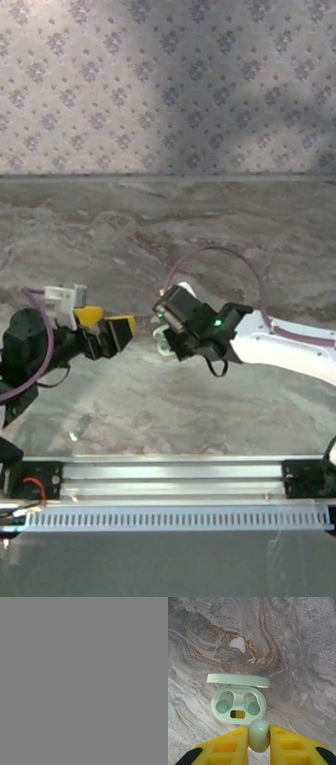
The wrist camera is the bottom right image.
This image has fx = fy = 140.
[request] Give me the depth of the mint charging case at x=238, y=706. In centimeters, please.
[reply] The mint charging case at x=238, y=706 sits about 15 cm away.
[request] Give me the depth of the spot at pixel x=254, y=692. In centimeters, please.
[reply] The spot at pixel x=254, y=692 sits about 15 cm away.
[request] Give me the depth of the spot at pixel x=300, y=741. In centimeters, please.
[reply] The spot at pixel x=300, y=741 sits about 7 cm away.
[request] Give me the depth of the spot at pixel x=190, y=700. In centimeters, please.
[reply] The spot at pixel x=190, y=700 sits about 17 cm away.
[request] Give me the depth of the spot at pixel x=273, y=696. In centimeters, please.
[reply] The spot at pixel x=273, y=696 sits about 17 cm away.
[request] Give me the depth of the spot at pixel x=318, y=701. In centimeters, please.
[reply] The spot at pixel x=318, y=701 sits about 16 cm away.
